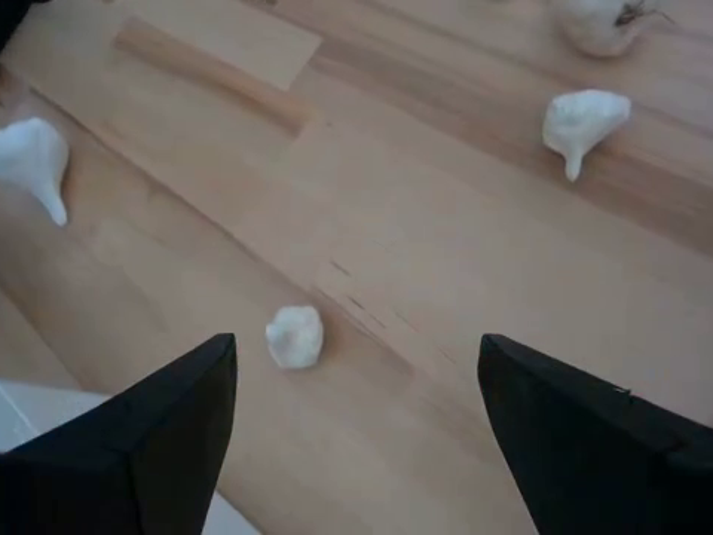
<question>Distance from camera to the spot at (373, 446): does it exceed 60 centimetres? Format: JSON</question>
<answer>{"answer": false}</answer>
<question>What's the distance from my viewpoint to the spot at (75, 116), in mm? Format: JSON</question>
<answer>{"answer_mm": 362}</answer>
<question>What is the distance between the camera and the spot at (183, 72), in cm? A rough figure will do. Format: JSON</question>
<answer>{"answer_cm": 34}</answer>
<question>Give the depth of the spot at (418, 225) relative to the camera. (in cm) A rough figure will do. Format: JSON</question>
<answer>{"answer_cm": 25}</answer>
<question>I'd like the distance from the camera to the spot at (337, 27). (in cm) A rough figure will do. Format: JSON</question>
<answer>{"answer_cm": 30}</answer>
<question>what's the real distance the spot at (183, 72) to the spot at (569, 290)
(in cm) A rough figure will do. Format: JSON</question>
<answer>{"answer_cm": 29}</answer>
